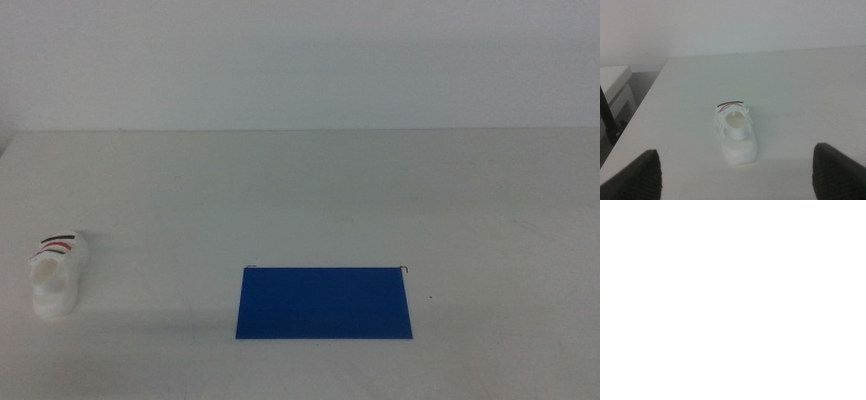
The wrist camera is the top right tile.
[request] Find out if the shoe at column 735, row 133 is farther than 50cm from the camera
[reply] no
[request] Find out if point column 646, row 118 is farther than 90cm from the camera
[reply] no
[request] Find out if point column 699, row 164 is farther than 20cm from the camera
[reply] yes
